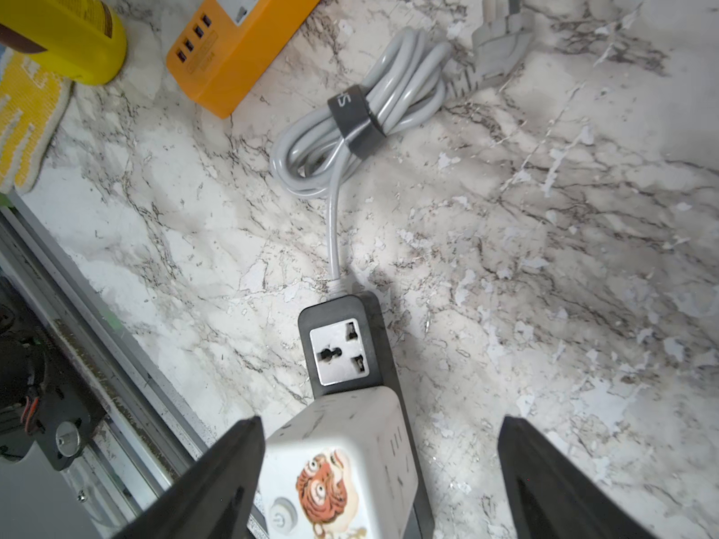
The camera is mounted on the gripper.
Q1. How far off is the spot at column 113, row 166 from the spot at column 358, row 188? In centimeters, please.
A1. 25.5 cm

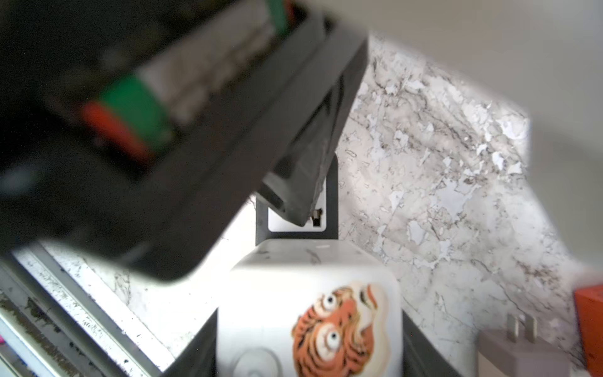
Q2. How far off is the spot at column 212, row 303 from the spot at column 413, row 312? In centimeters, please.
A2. 14.6 cm

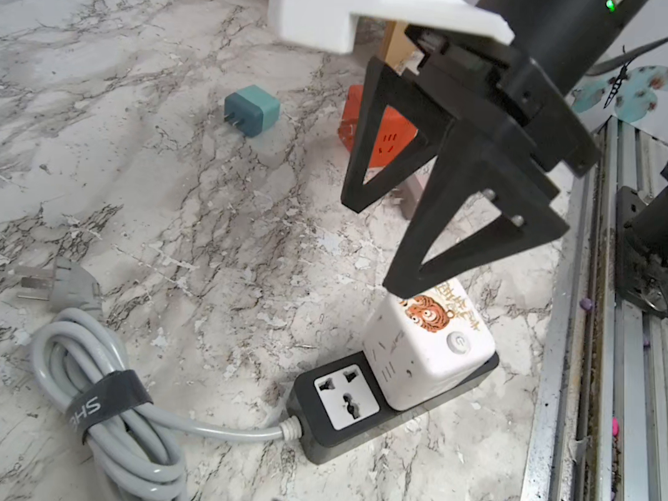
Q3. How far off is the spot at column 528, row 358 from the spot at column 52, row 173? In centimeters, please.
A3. 42.9 cm

